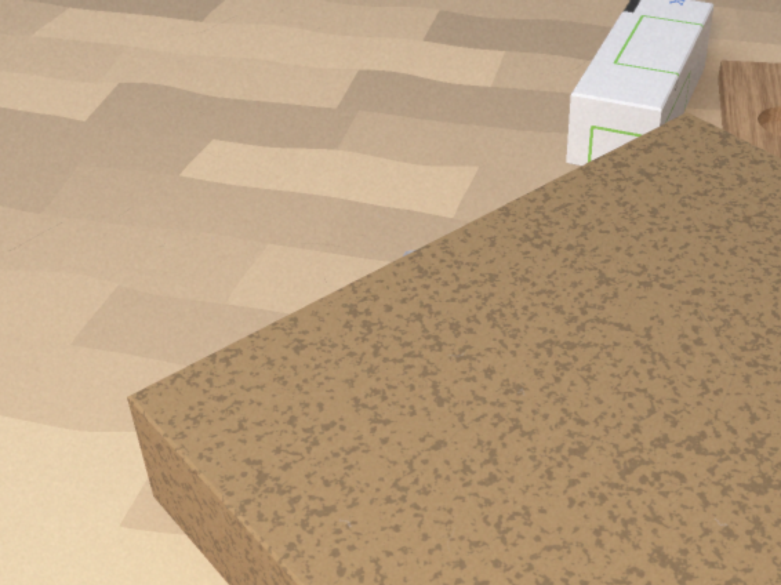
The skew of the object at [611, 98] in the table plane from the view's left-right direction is 66°.
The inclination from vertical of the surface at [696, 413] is 90°.
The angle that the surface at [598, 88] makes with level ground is 0°.
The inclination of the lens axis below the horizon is 39°.
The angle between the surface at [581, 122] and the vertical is 0°.
